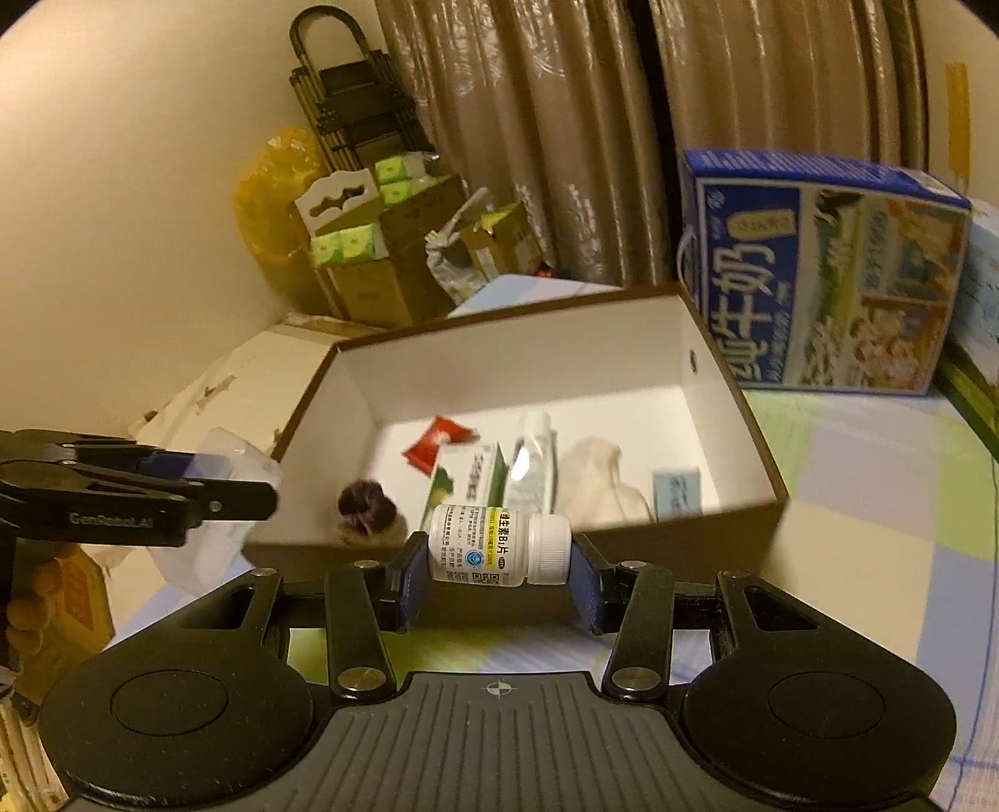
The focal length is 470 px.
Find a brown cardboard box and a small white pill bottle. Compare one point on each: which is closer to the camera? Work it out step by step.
Brown cardboard box: pixel (501, 243), depth ≈ 109.5 cm
Small white pill bottle: pixel (476, 545), depth ≈ 12.3 cm
Depths: 12.3 < 109.5
Closer: small white pill bottle
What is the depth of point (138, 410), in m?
1.293
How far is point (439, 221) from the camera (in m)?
1.226
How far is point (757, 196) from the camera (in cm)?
29.1
